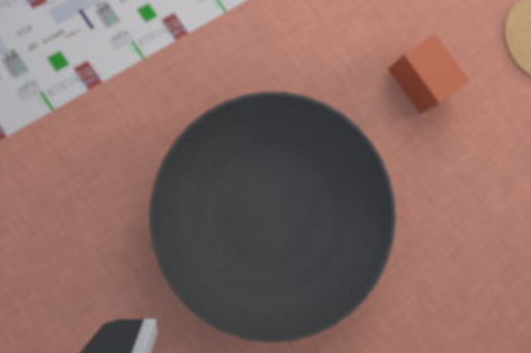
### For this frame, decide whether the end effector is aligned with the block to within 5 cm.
No.

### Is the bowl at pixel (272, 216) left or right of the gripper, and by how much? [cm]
3 cm left.

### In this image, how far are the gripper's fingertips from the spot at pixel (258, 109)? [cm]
31 cm.

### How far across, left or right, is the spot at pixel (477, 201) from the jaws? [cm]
15 cm right.

